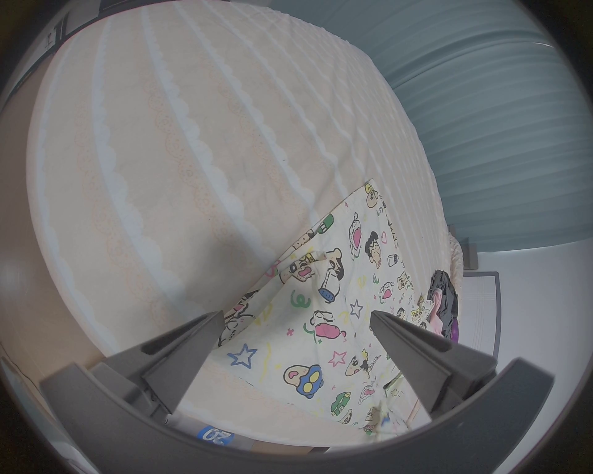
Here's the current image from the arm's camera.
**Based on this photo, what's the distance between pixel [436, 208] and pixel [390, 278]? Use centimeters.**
A straight line from pixel [436, 208] to pixel [390, 278] would be 78.1 centimeters long.

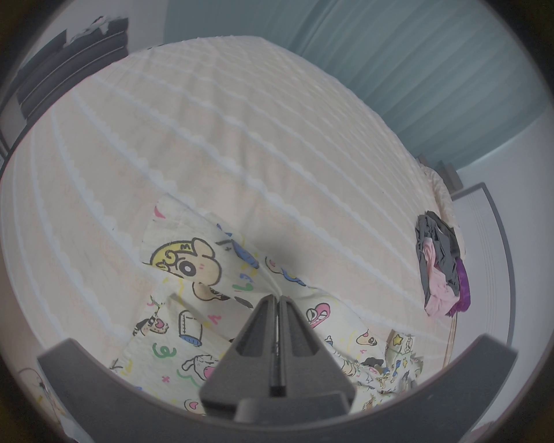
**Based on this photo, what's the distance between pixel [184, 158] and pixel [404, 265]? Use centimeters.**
A straight line from pixel [184, 158] to pixel [404, 265] would be 49.4 centimeters long.

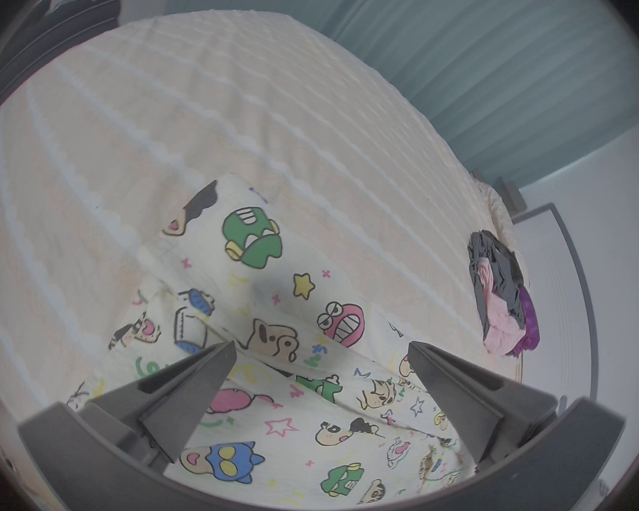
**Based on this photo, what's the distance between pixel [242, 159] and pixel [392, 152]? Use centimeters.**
A straight line from pixel [242, 159] to pixel [392, 152] would be 33.1 centimeters long.

